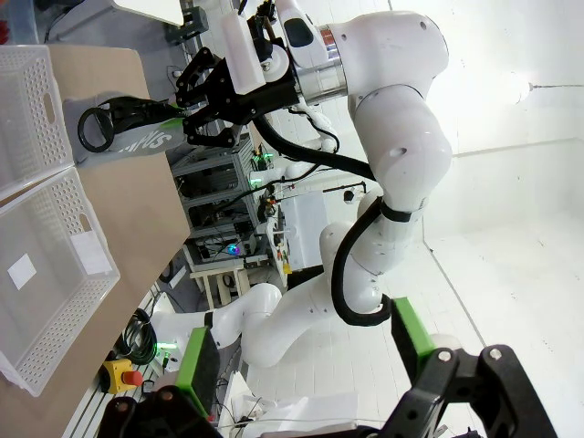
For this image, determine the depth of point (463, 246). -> 124.7 in
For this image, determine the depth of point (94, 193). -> 23.8 in
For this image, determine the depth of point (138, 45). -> 83.4 in
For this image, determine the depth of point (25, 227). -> 17.1 in
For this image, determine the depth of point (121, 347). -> 27.4 in
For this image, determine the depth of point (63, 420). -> 15.9 in
